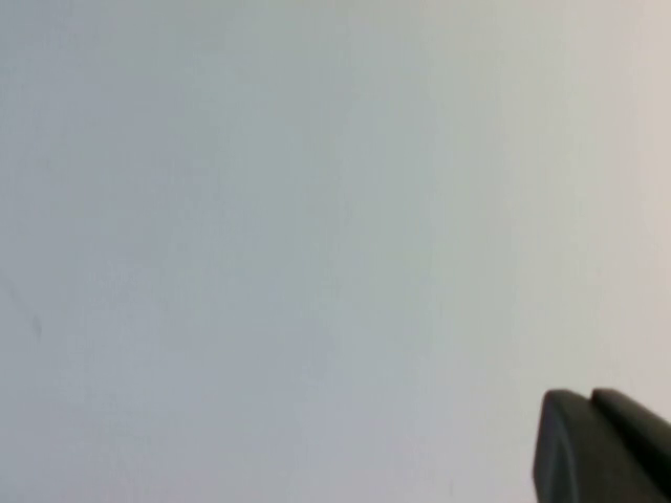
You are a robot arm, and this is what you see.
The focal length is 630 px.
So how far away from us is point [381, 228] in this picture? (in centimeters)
Around 46.9 cm
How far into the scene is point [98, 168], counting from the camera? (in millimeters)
Around 449 mm
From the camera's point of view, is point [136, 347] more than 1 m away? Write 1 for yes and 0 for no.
0
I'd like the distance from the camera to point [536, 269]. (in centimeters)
Around 48.2 cm
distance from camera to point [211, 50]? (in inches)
Around 17.1 in
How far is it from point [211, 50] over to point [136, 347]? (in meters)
Around 0.221 m
